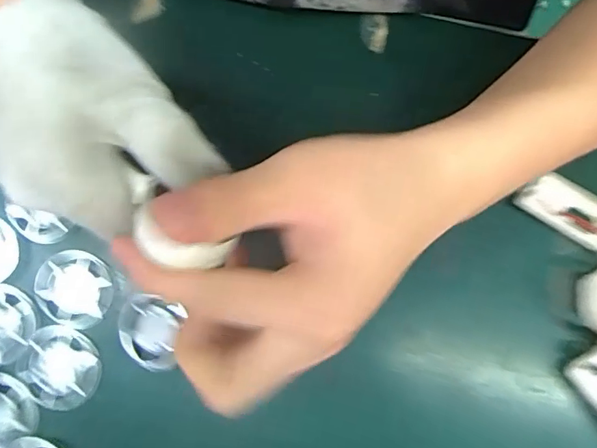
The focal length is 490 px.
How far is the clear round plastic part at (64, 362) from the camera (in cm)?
25.7
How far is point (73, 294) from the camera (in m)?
0.267
